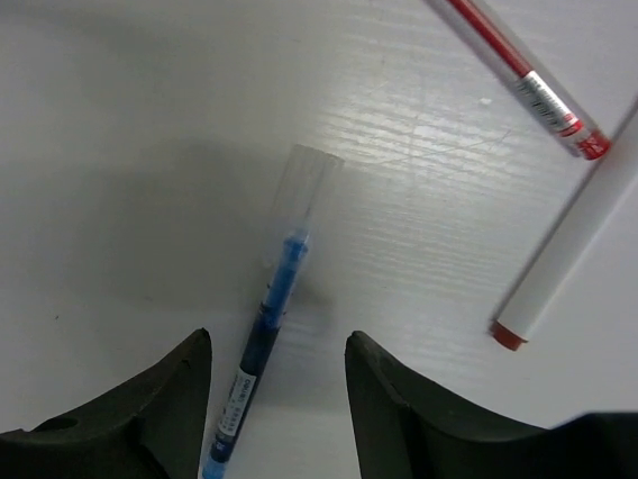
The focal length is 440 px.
> To crop this photo so the red pen seen at (519, 72) is cut out but the blue pen seen at (256, 370) stays in, which side should be trimmed: right or left?
A: right
B: left
A
> If the blue pen seen at (256, 370) were packed so it is in the same image column as the red pen seen at (519, 72), would that mean pushing it right?
A: no
B: yes
B
> Would you need to subtract from the red cap seen at (509, 336)'s x-coordinate to reach the centre's x?
A: yes
B: no
A
